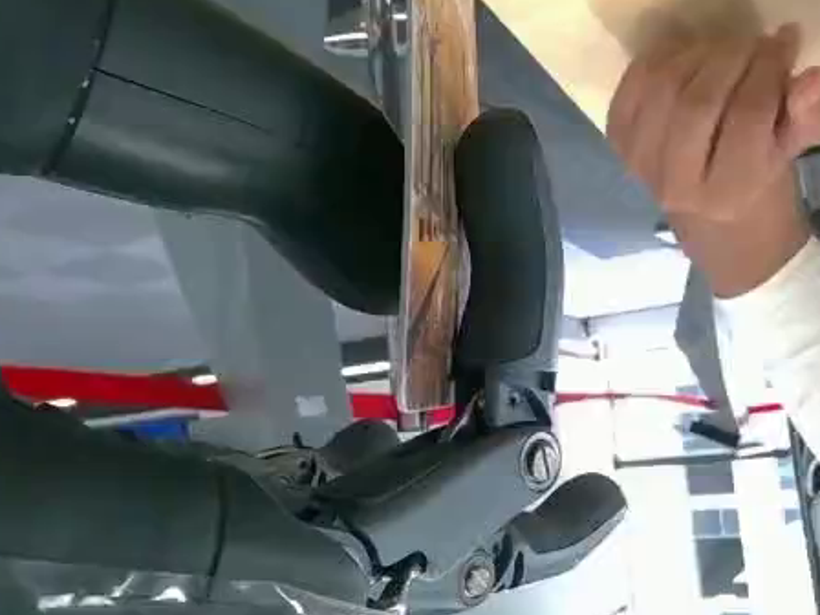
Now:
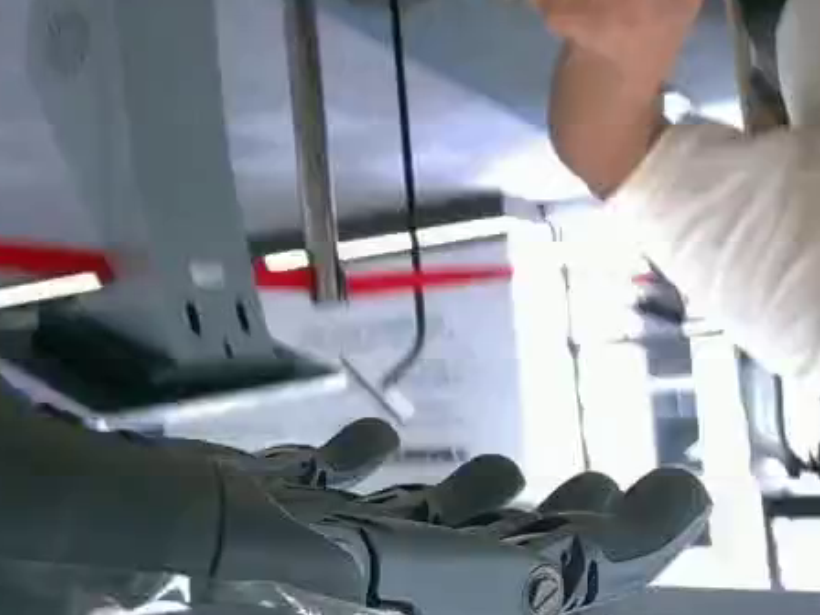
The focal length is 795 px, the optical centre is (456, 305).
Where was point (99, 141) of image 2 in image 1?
[216, 282]
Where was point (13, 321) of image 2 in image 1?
hidden
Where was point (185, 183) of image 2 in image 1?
[292, 321]
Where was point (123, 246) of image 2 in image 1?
[236, 380]
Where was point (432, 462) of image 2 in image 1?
hidden
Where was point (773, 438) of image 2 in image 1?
out of view
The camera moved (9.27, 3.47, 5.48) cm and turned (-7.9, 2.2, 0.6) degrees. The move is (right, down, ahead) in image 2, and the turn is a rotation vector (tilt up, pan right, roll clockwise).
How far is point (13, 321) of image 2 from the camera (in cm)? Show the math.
Same point in image 1: hidden, so can't triangulate
Estimated depth ~ 104.3 cm
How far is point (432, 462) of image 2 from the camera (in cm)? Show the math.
Same point in image 1: hidden, so can't triangulate
Estimated depth ~ 475.3 cm
